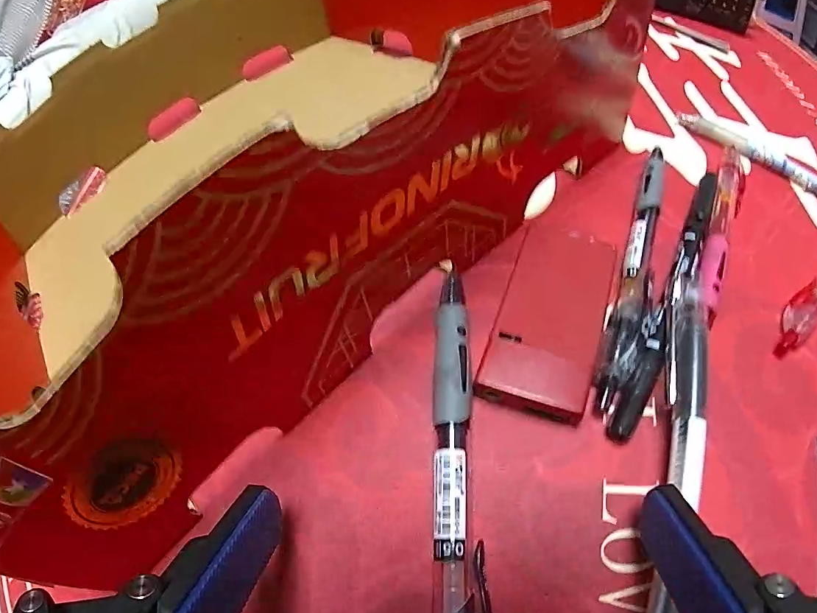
> Out of the pink pen at (730, 178) and the red case at (542, 344), which one is the farther away?
The pink pen
> Can you estimate how wide the red case at (542, 344) actually is? Round it.
3 cm
> Guess how far the cardboard box at (112, 344) is from the lens. Round it.
6 cm
> From the red case at (542, 344), how far is the cardboard box at (112, 344)? Round it.
11 cm
